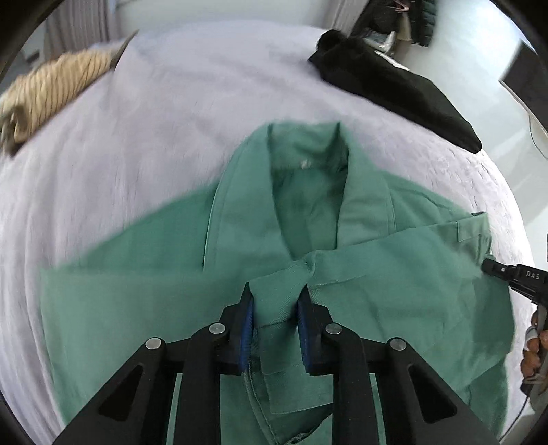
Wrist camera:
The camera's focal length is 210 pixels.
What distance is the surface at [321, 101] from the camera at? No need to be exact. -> 28cm.
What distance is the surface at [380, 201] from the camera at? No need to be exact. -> 20cm.
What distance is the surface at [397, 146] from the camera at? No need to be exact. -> 26cm.
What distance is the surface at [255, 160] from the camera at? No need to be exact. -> 20cm.
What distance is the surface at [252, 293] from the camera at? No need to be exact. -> 13cm.
